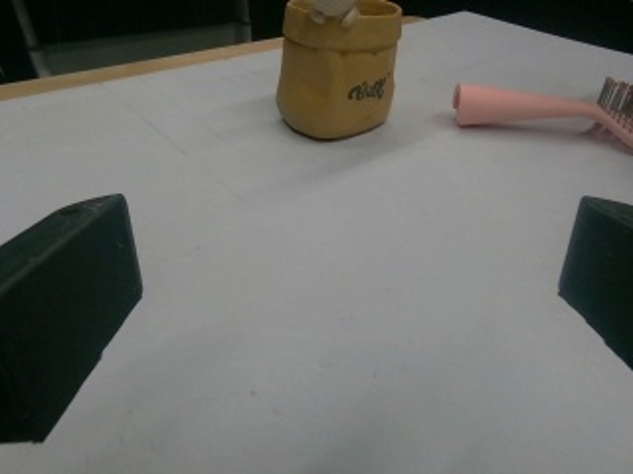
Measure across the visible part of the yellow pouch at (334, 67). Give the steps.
Physical span ≈ 7.3 cm
Endpoints: (284, 63), (392, 73)
Apparent span = sqrt((392 - 284)^2 + (73 - 63)^2) = 108 px
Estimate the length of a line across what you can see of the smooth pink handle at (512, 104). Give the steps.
Physical span ≈ 10.2 cm
Endpoints: (453, 104), (594, 104)
Apparent span = 594 - 453 = 141 px
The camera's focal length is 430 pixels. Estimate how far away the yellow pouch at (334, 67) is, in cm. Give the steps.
Depth = focal length * physical span / apparent span = 430 * 7.3 / 108 = 29.1 cm
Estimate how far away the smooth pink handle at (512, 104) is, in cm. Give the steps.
Depth = focal length * physical span / apparent span = 430 * 10.2 / 141 = 31.1 cm
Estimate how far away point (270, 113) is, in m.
0.326
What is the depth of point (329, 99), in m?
0.274
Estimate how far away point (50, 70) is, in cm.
140.7
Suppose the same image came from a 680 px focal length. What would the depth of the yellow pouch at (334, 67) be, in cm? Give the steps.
Depth = focal length * physical span / apparent span = 680 * 7.3 / 108 = 46.0 cm
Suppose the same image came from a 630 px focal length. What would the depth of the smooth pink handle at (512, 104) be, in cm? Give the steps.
Depth = focal length * physical span / apparent span = 630 * 10.2 / 141 = 45.6 cm
